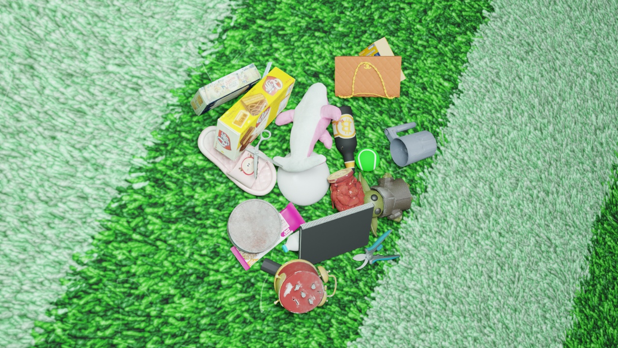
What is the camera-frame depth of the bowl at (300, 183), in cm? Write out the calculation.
Edge pixels: (277, 184), (329, 184)
Actual size across the view ≈ 13.5 cm
Size in the image = 329 − 277 = 52 px
Focal length ≈ 440 px
Depth = focal length × actual size / size in the image = 440 × 13.5 / 52 = 114.2 cm
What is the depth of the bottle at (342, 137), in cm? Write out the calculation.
Edge pixels: (340, 106), (350, 168)
Actual size across the view ≈ 16.9 cm
Size in the image = √((350 − 340)² + (168 − 106)²) = 63 px
Depth = focal length × actual size / size in the image = 440 × 16.9 / 63 = 118.0 cm
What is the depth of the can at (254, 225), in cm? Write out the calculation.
Edge pixels: (227, 225), (281, 225)
Actual size across the view ≈ 13.3 cm
Size in the image = 281 − 227 = 54 px
Depth = focal length × actual size / size in the image = 440 × 13.3 / 54 = 108.4 cm
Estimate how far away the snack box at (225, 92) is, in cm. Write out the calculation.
Edge pixels: (191, 106), (258, 72)
Actual size across the view ≈ 17.8 cm
Size in the image = √((258 − 191)² + (106 − 72)²) = 75 px
Depth = focal length × actual size / size in the image = 440 × 17.8 / 75 = 104.4 cm
